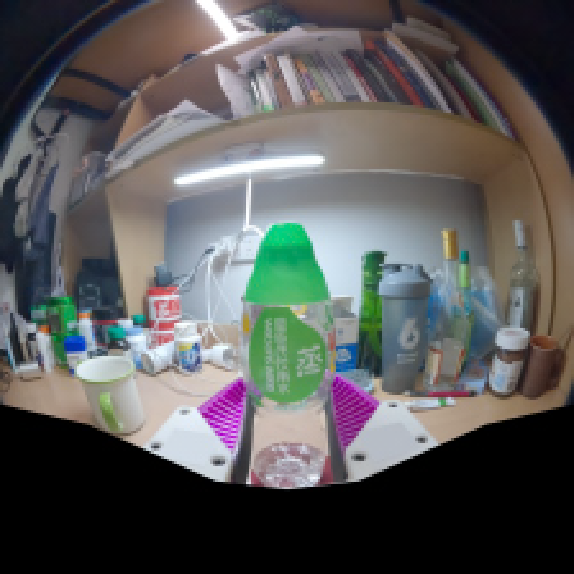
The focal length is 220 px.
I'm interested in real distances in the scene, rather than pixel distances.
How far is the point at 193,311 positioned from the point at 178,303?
17.1cm

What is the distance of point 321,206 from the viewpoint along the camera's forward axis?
609 millimetres

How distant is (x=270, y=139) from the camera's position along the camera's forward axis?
0.328m

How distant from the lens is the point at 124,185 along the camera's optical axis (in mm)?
400

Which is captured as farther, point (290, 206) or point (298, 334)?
point (290, 206)

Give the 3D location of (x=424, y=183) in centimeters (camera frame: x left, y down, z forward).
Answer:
(-40.0, -30.0, 51.3)

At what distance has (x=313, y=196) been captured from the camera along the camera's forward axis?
612 mm

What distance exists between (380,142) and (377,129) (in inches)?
1.76

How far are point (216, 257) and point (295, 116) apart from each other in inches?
18.84

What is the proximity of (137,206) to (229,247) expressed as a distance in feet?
1.019

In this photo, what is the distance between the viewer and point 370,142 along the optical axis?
0.326m

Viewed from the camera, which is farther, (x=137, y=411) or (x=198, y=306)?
(x=198, y=306)

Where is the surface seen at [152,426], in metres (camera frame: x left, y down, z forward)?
(0.189, 0.198, 0.222)

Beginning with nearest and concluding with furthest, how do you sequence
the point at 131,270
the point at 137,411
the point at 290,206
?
the point at 137,411 → the point at 131,270 → the point at 290,206

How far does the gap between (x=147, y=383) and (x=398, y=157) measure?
69.3cm

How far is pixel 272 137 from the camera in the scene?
321 mm

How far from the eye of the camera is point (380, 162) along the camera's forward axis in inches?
15.87

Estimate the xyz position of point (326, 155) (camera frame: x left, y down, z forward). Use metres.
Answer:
(-0.078, -0.260, 0.386)

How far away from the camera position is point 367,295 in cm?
42.3

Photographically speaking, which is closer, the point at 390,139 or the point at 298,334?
the point at 298,334

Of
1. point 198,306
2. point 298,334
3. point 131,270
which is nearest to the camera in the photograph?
point 298,334

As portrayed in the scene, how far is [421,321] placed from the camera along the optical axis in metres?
0.305

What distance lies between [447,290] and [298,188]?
495 millimetres
